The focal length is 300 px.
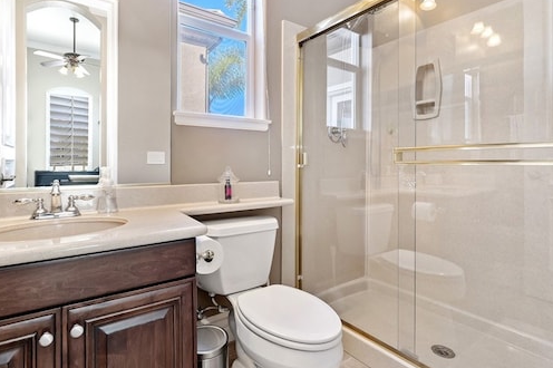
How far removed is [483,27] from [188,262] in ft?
6.84

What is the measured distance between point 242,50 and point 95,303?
161 centimetres

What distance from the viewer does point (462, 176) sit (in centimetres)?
191

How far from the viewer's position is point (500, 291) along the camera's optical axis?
1773 mm

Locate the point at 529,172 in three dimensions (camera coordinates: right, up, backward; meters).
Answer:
(1.32, 0.06, -1.70)

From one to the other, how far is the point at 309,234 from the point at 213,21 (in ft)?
4.79

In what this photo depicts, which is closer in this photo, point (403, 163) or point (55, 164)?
point (55, 164)

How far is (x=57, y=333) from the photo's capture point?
2.46ft

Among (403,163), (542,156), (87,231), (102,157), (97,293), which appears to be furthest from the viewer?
(403,163)

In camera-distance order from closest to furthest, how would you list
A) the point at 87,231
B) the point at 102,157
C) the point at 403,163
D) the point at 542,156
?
the point at 87,231
the point at 102,157
the point at 542,156
the point at 403,163

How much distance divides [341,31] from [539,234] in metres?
1.57

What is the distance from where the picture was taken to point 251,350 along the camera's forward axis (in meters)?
1.17

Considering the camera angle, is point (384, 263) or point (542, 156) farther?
point (384, 263)

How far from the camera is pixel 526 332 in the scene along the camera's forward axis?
1.67m

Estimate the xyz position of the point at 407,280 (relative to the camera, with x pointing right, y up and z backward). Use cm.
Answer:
(84, -63, -204)

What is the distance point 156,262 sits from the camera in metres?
0.92

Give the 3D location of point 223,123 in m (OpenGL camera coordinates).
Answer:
(-0.30, 0.34, -1.68)

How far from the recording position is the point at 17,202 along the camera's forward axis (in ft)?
3.70

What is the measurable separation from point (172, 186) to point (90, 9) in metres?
0.87

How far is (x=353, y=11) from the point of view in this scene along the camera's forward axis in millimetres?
1808

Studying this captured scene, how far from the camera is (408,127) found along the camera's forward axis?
81.8 inches

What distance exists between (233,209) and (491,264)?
1495 millimetres

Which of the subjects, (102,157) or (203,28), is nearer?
(102,157)
